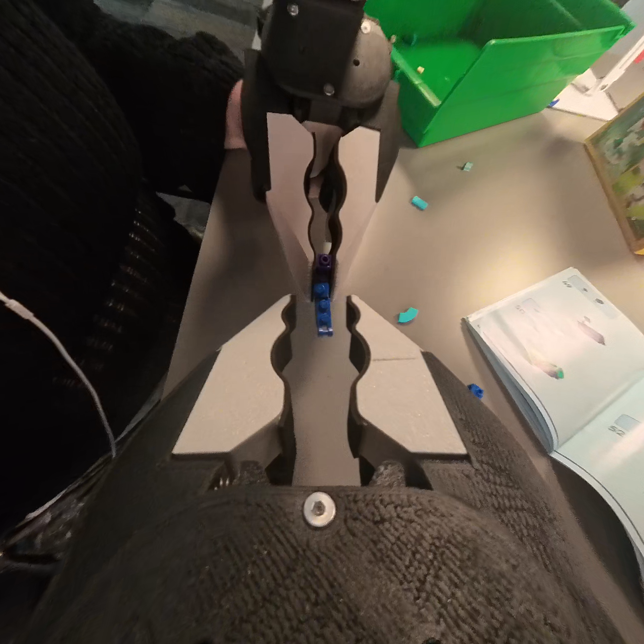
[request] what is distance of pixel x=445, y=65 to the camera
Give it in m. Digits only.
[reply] 0.393
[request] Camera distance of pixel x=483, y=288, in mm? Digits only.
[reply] 265
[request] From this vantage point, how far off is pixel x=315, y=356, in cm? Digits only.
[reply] 20.6
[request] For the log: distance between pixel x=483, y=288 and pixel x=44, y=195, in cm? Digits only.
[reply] 33.4
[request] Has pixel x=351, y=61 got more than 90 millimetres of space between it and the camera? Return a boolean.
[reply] True
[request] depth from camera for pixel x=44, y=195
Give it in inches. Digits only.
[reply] 5.8
